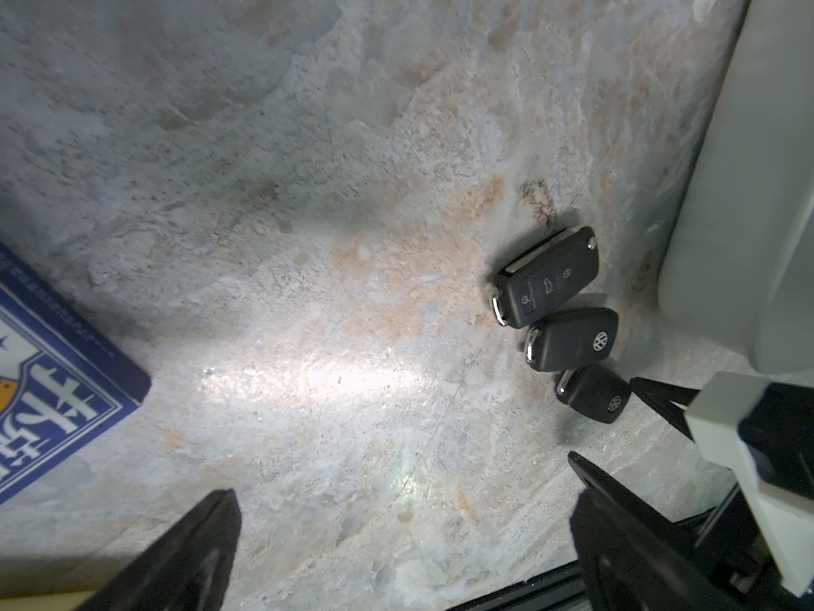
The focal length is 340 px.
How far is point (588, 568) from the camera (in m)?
0.086
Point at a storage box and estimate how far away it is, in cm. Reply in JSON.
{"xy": [27, 383], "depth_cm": 9.9}
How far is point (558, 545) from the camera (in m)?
0.297
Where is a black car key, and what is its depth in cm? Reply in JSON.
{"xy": [546, 276], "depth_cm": 17.5}
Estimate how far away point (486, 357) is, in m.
0.197
